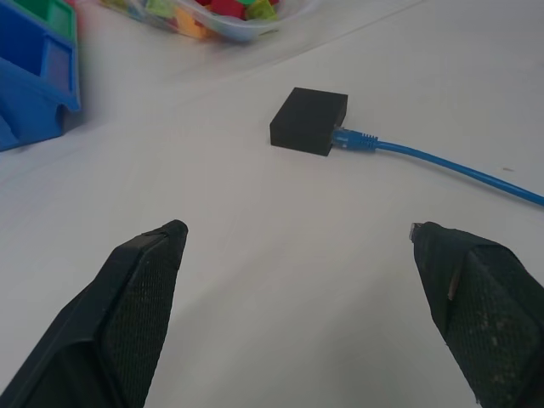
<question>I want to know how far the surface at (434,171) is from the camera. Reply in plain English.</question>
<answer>Its depth is about 214 mm.</answer>
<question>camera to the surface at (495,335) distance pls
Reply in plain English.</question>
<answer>64 mm.</answer>
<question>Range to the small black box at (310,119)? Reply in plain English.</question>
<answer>I'd estimate 236 mm.</answer>
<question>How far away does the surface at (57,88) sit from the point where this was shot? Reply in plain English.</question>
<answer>The camera is 245 mm from the surface at (57,88).</answer>
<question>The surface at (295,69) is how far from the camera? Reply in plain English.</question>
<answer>Roughly 312 mm.</answer>
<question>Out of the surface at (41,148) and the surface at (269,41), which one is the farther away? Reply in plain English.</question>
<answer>It would be the surface at (269,41).</answer>
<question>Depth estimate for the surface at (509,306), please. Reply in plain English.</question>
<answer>Estimated at 61 mm.</answer>
